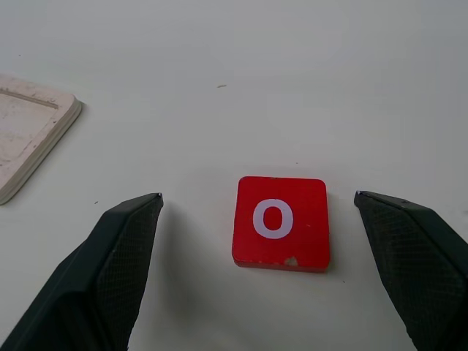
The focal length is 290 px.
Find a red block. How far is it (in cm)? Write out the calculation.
Location: (281, 212)
Endpoints: (234, 221), (327, 226)
Size in pixels = sqrt((327 - 234)^2 + (226 - 221)^2) = 93 px
Physical size ≈ 3.2 cm
Distance from the camera = focal length * physical size / size in pixels = 290 * 3.2 / 93 = 10.0 cm
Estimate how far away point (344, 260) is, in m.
0.102
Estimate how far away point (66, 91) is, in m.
0.156
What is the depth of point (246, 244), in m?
0.099
